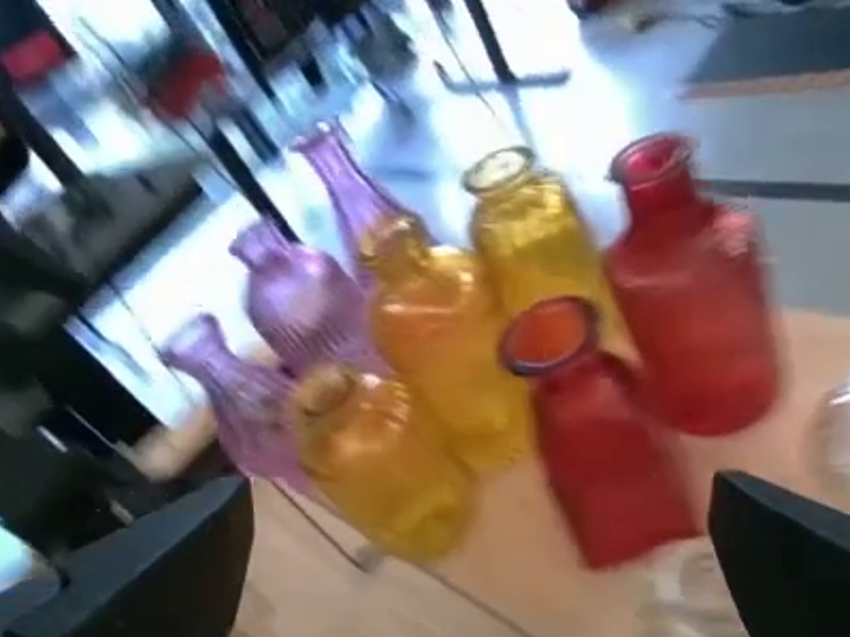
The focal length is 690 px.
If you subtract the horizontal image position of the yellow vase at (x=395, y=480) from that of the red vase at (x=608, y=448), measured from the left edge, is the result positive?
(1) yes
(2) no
1

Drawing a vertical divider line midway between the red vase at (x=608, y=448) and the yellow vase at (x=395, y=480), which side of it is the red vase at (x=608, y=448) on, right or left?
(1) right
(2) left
1

